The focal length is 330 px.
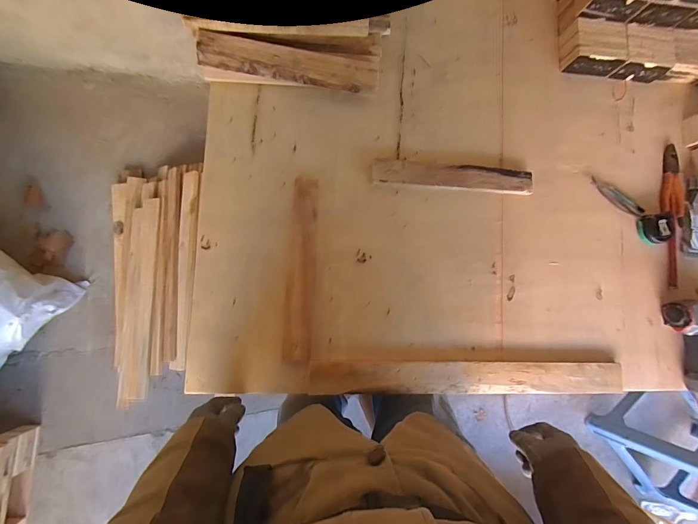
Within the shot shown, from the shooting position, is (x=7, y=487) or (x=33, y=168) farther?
(x=33, y=168)

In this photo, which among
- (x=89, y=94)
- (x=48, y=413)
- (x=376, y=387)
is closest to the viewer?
(x=376, y=387)

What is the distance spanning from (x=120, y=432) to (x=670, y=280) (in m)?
1.62

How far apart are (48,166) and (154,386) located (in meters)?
0.88

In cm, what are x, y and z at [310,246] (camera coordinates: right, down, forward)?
(-7.4, -2.9, 64.4)

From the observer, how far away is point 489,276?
0.70m

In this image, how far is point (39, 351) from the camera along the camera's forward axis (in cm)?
113.5

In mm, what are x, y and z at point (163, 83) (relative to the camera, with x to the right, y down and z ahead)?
(-698, -671, 1255)

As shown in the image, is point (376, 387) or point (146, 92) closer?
point (376, 387)

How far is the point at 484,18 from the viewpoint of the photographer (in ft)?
2.47

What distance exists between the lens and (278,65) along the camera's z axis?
0.65m

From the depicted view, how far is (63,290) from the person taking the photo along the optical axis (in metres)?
1.10

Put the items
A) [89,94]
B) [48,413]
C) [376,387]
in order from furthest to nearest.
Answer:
[89,94] > [48,413] > [376,387]

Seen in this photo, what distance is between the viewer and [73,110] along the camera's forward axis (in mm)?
1226

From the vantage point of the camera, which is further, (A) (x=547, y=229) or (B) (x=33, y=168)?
(B) (x=33, y=168)

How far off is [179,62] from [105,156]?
0.44m

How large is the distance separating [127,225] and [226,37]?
807 millimetres

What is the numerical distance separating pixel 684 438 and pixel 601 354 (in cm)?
105.8

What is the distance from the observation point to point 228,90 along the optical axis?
674mm

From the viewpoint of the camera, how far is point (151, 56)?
3.732 ft

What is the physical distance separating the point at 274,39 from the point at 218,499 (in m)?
0.75

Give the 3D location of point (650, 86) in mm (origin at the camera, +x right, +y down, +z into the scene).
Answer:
(704, -410, 778)

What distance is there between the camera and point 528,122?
2.415 ft
